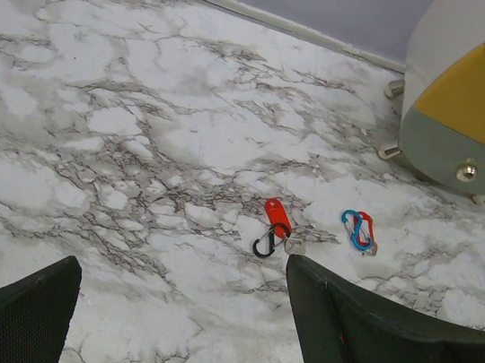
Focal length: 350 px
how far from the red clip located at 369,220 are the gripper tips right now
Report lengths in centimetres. Distance is 35.1 centimeters.
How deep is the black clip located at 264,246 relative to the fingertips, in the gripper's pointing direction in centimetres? Roughly 14.1 centimeters ahead of the tips.
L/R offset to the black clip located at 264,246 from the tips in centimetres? Looks like 7.7 centimeters right.
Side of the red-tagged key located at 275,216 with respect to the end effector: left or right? Right, that's it.
